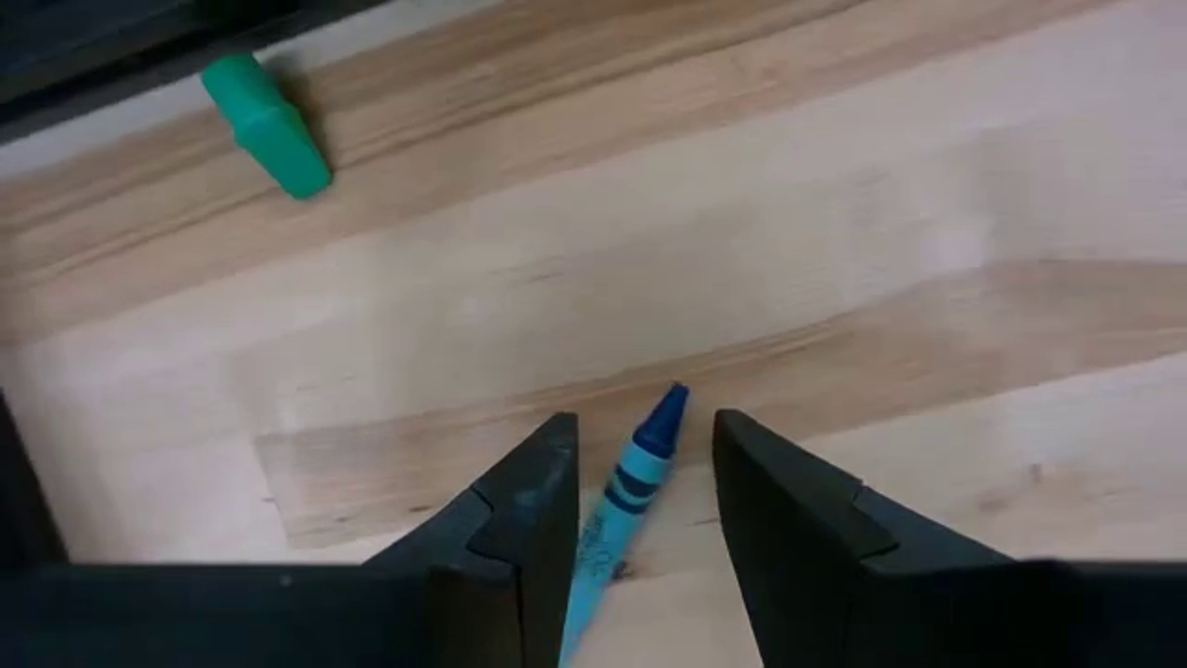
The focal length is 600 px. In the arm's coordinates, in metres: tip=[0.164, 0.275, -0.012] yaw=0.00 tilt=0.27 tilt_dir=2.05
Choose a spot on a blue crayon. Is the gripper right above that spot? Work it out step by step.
Blue crayon: at (631, 487)
Going straight down, the gripper lands at: (652, 443)
Error right in the picture ≈ -0.004 m
Error up in the picture ≈ -0.006 m
Picture right, in the arm's axes = (cos(yaw), sin(yaw)) = (cos(0.00), sin(0.00)) = (1.000, 0.000)
Picture up, in the arm's axes = (-sin(yaw), cos(yaw)) = (0.000, 1.000)
Move = error right * picture right + error up * picture up = -0.004 * (1.000, 0.000) + (-0.006) * (0.000, 1.000) = (-0.004, -0.006) m
Target = tip + move = (0.164, 0.275) + (-0.004, -0.006) = (0.160, 0.269) m
Length of the move = sqrt((-0.004)^2 + (-0.006)^2) = 0.007 m
Lined up (within 0.02 m)? 0.007 < 0.02, so yes
